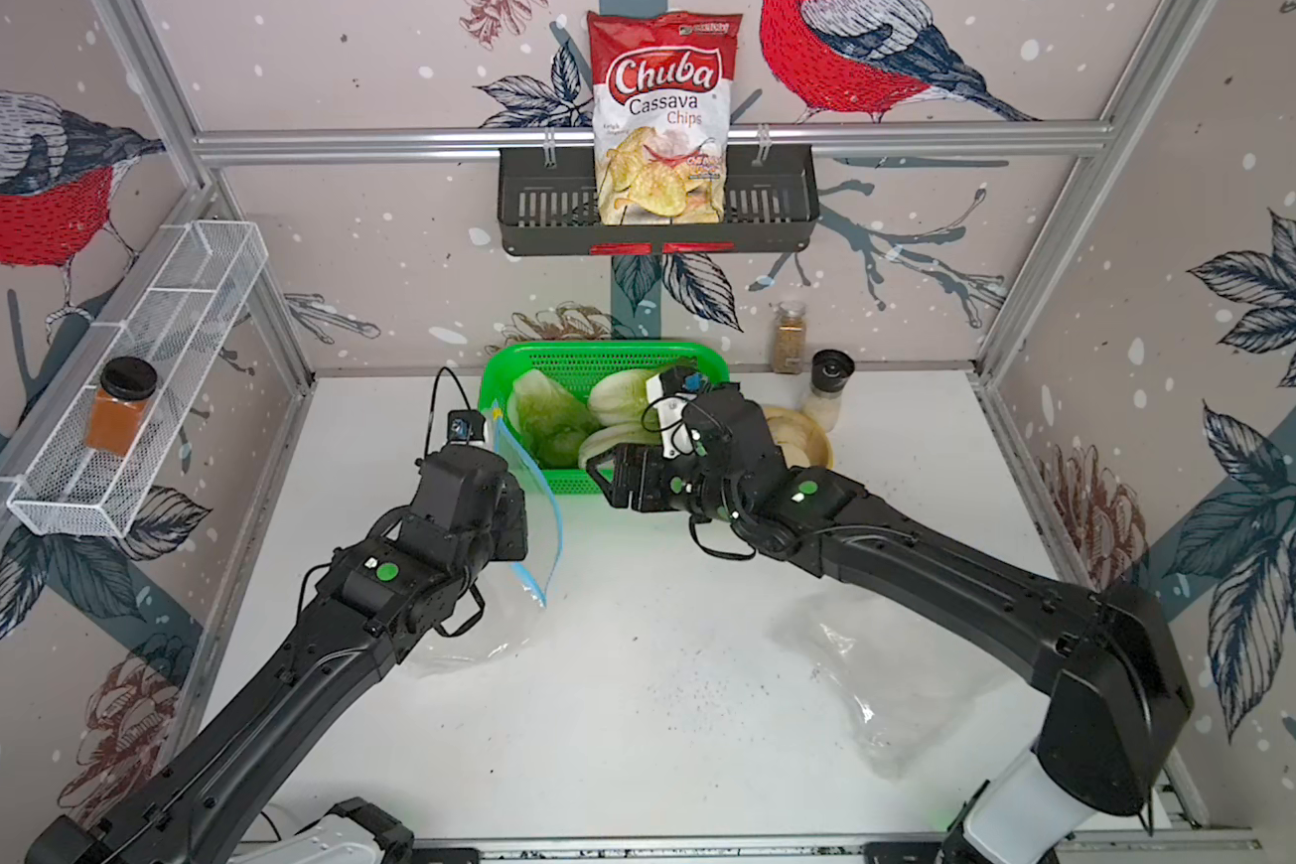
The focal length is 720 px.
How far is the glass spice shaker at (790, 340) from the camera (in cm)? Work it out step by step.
Actual size ≈ 12.2 cm
Edges: (790, 303), (790, 376)
Size in the image = 376 - 303 = 73 px
Distance from the camera = focal length · actual size / size in the image = 720 · 12.2 / 73 = 120.3 cm
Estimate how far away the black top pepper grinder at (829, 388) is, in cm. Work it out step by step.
Actual size ≈ 12.6 cm
Edges: (825, 429), (833, 348)
Size in the image = √((833 - 825)² + (429 - 348)²) = 81 px
Distance from the camera = focal length · actual size / size in the image = 720 · 12.6 / 81 = 112.0 cm
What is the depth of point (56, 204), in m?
0.754
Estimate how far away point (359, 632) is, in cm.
49.4
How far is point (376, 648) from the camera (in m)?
0.493
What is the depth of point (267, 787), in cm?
44.4
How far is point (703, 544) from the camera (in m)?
0.702
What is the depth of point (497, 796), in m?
0.818
